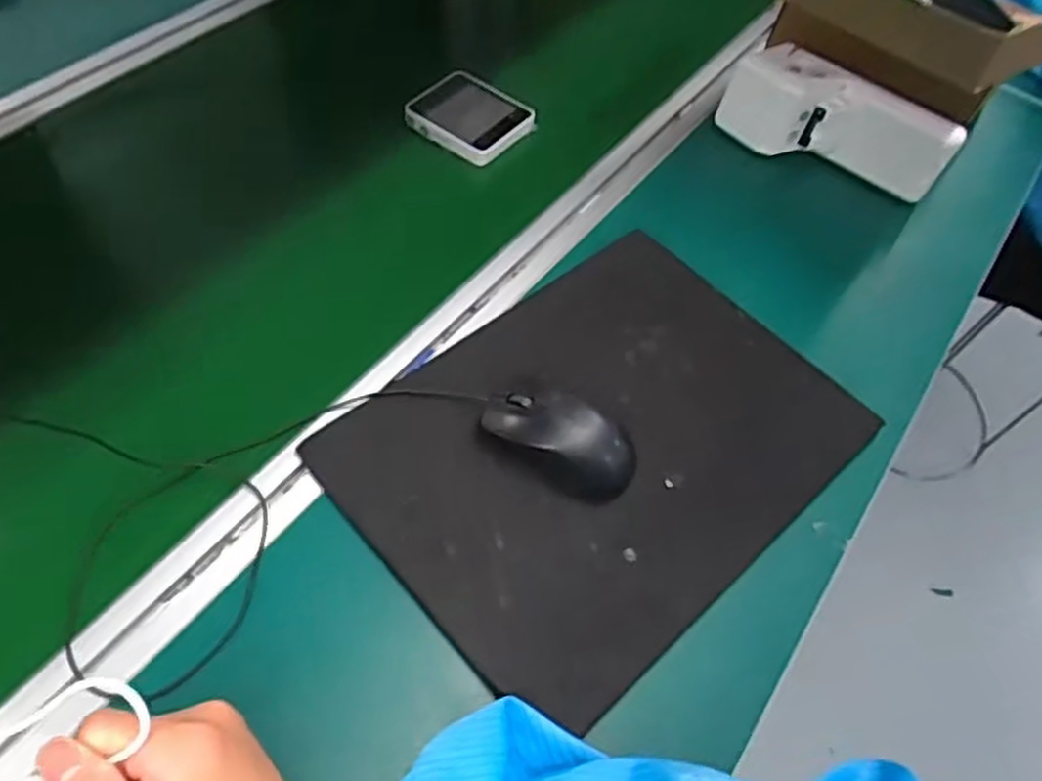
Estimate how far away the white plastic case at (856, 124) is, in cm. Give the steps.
Opposite edges: (731, 77), (938, 178)
Actual size ≈ 21.6 cm
Size in the image = sqrt((938 - 731)^2 + (178 - 77)^2) = 230 px
Focal length ≈ 750 px
Depth = focal length * actual size / size in the image = 750 * 21.6 / 230 = 70.4 cm
